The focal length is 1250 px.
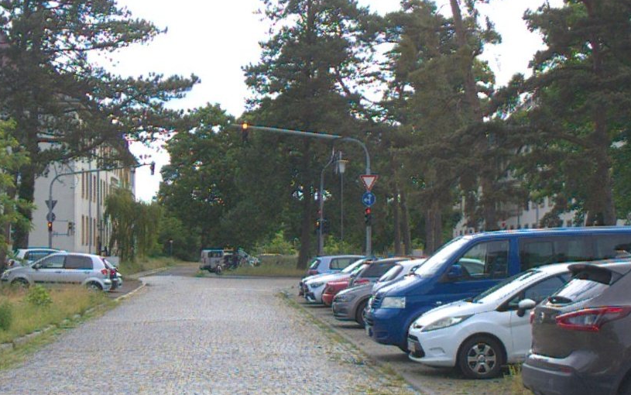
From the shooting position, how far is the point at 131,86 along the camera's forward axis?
63.6 metres

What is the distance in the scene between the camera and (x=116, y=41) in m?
63.8

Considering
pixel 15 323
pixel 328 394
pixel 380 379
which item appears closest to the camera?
pixel 328 394

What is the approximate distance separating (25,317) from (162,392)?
13.4 meters

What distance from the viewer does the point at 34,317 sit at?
26.5 m

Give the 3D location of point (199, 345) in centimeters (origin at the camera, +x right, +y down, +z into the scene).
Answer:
(-193, 235, 2059)

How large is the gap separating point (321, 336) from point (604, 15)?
22.4m

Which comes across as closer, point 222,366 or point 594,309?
point 594,309

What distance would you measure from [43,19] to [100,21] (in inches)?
363

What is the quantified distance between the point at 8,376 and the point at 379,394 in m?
5.07

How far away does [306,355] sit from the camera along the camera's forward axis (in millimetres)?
19881

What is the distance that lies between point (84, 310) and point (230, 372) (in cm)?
1602

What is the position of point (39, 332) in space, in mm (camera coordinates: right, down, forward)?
(-5424, 2524, 24177)

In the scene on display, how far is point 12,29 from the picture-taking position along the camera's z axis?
56.9 m

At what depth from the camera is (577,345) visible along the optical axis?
422 inches

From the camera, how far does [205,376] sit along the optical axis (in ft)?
51.6

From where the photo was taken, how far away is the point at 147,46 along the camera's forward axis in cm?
6354

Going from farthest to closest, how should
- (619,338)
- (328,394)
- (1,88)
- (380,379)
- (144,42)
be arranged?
(144,42) → (1,88) → (380,379) → (328,394) → (619,338)

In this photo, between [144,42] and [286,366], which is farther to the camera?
[144,42]

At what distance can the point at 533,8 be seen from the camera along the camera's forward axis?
4325cm

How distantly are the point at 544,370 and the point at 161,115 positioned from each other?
50829 mm

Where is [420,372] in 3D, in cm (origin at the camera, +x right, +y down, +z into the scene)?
(145, 231, 1741)
